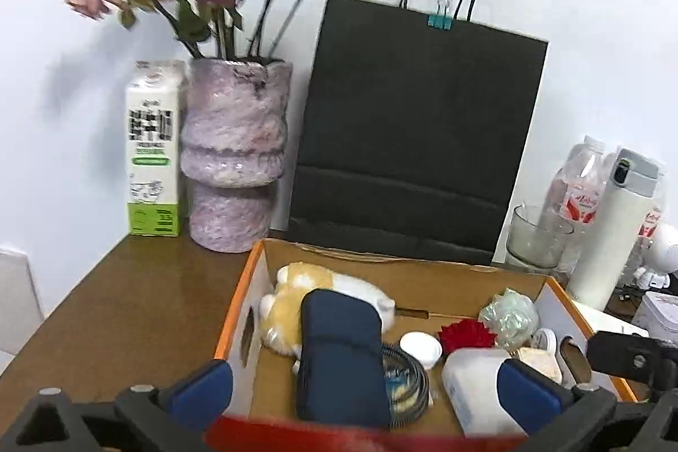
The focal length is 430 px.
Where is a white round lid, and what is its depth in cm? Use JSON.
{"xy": [421, 347], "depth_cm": 39.5}
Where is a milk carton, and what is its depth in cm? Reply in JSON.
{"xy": [154, 151], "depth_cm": 47.3}
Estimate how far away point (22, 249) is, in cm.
66.1
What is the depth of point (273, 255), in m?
0.43
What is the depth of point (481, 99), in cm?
43.2
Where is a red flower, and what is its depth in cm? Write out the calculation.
Location: (467, 333)
Edges: (438, 339), (490, 331)
Apparent size = sqrt((490 - 438)^2 + (339 - 331)^2) = 53 px
Real size ≈ 5.4 cm
Distance = focal length * real size / apparent size = 430 * 5.4 / 53 = 43.8 cm
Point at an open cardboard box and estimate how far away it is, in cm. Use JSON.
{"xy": [251, 293], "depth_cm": 36.3}
